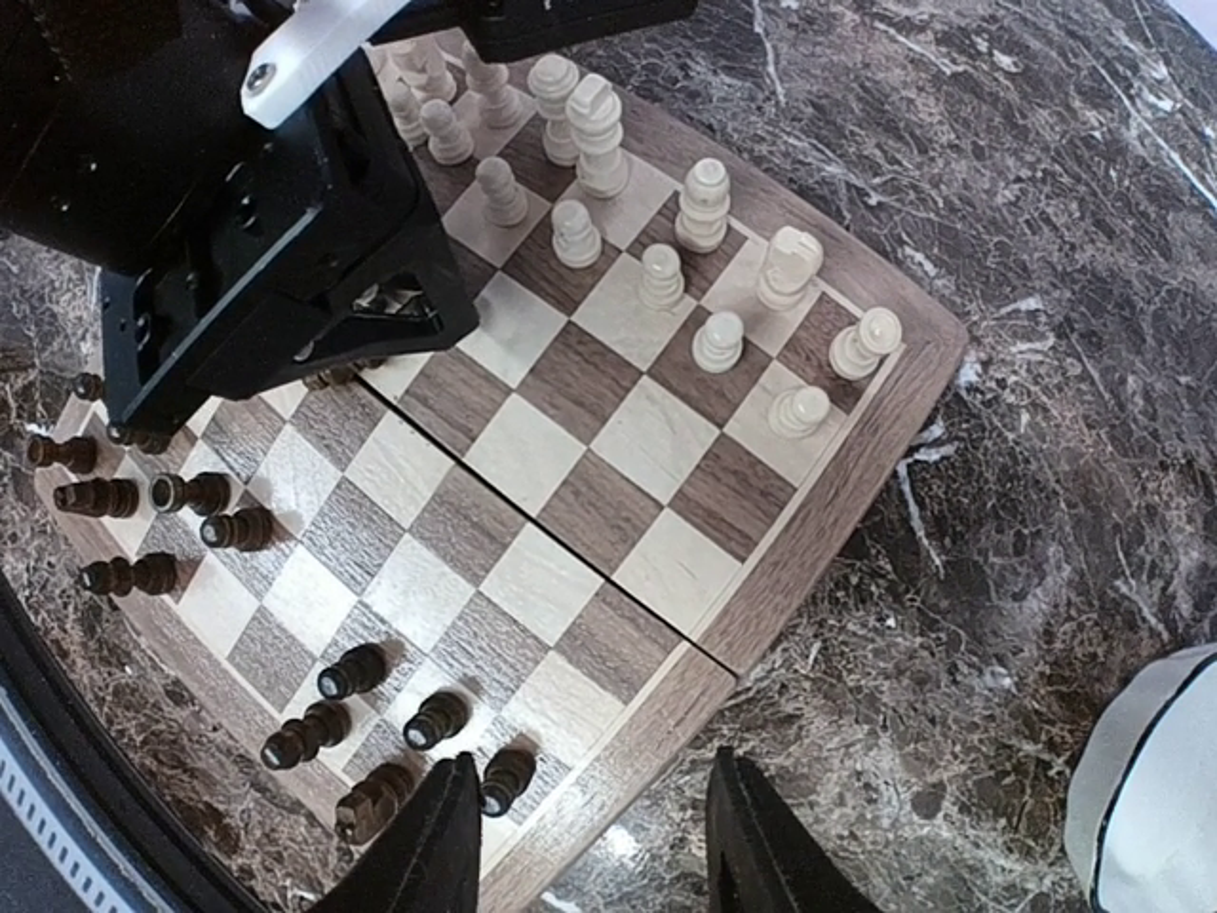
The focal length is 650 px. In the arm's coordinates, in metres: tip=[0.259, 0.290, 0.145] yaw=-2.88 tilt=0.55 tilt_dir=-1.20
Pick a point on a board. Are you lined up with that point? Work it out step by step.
Board: at (573, 527)
Spot straight below the gripper: (616, 654)
Gap right in the picture ≈ -0.013 m
Gap up in the picture ≈ 0.041 m
Picture right, in the arm's axes = (cos(yaw), sin(yaw)) = (cos(-2.88), sin(-2.88)) = (-0.966, -0.259)
Picture up, in the arm's axes = (-sin(yaw), cos(yaw)) = (0.259, -0.966)
Move = gap right × picture right + gap up × picture up = -0.013 × (-0.966, -0.259) + 0.041 × (0.259, -0.966) = (0.023, -0.036) m
New position = tip + move = (0.259, 0.290) + (0.023, -0.036) = (0.282, 0.254) m
Distance to move = √(0.023² + (-0.036)²) = 0.043 m
Lined up (within 0.02 m)? 0.043 ≥ 0.02, so no
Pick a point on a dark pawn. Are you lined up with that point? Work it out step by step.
Dark pawn: at (324, 727)
Spot straight below the gripper: (616, 654)
Gap right in the picture ≈ -0.097 m
Gap up in the picture ≈ -0.028 m
Picture right, in the arm's axes = (cos(yaw), sin(yaw)) = (cos(-2.88), sin(-2.88)) = (-0.966, -0.259)
Picture up, in the arm's axes = (-sin(yaw), cos(yaw)) = (0.259, -0.966)
Move = gap right × picture right + gap up × picture up = -0.097 × (-0.966, -0.259) + (-0.028) × (0.259, -0.966) = (0.086, 0.052) m
New position = tip + move = (0.259, 0.290) + (0.086, 0.052) = (0.345, 0.342) m
Distance to move = √(0.086² + 0.052²) = 0.100 m
Lined up (within 0.02 m)? 0.100 ≥ 0.02, so no
